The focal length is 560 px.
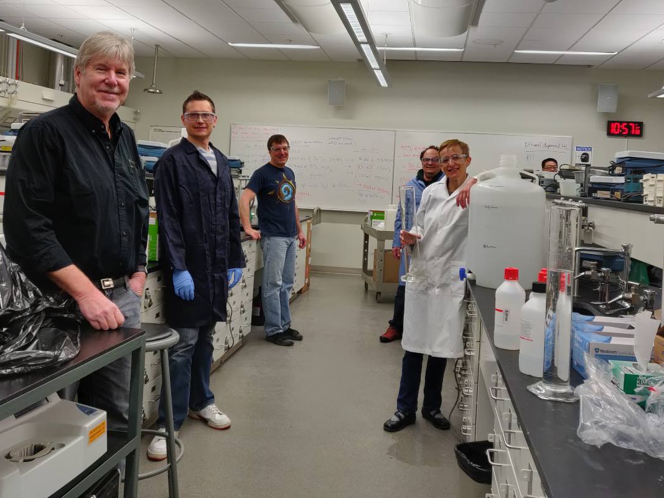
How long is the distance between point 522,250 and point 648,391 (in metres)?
1.21

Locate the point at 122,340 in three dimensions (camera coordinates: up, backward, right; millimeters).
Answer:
(-220, -1327, -505)

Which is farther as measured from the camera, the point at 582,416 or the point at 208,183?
the point at 208,183

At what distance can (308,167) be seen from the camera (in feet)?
23.3

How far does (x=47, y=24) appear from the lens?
574 centimetres

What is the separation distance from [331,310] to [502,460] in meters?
3.84

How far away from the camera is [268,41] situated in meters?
6.11

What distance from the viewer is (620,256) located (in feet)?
8.53

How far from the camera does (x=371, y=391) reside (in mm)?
3192

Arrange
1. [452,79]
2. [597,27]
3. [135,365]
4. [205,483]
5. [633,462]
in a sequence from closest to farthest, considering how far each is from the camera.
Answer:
[633,462] < [135,365] < [205,483] < [597,27] < [452,79]

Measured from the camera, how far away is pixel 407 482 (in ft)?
7.25

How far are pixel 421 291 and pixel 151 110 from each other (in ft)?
19.4

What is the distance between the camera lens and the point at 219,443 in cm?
246

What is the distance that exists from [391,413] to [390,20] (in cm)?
378

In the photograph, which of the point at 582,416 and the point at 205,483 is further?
the point at 205,483

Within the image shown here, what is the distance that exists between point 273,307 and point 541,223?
2235 mm

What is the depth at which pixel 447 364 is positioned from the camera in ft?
12.6

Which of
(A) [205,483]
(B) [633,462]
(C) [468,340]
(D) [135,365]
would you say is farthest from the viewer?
(C) [468,340]

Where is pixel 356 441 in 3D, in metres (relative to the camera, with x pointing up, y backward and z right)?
(-0.88, -2.55, 0.11)

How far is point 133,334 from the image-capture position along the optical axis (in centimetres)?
138

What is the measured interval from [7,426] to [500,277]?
5.71ft

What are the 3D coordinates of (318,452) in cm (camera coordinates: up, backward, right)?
(-89, -244, -6)
